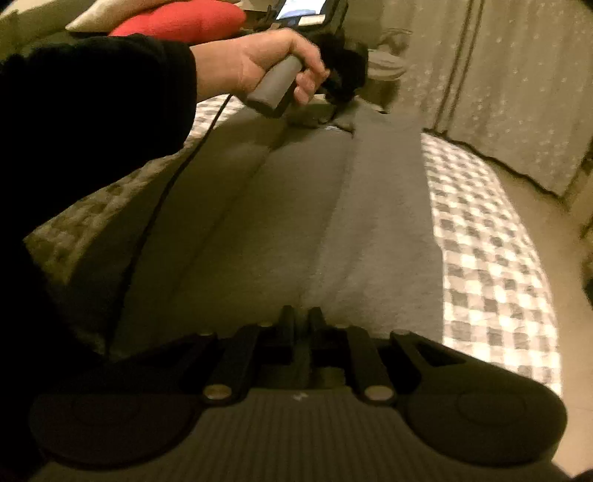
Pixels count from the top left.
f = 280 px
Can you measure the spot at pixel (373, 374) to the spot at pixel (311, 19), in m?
Close to 0.317 meters.
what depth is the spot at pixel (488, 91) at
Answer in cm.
Its depth is about 125.5 centimeters.
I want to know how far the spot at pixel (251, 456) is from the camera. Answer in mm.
Around 40 millimeters.
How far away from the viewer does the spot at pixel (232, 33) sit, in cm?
About 54.1 centimeters from the camera.
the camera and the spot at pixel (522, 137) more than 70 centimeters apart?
Yep.
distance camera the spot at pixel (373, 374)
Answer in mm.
I'd say 68 millimeters.
